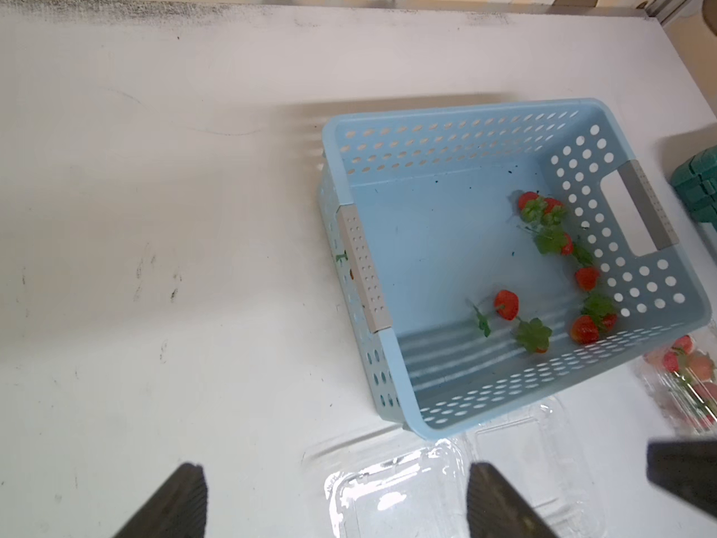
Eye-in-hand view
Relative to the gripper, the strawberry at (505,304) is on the right.
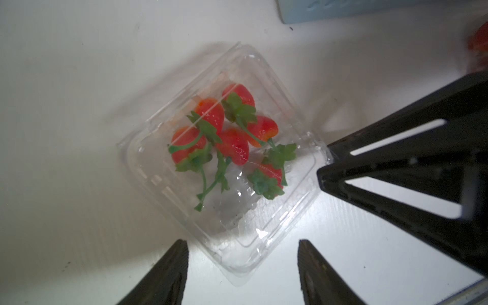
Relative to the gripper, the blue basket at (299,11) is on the right.
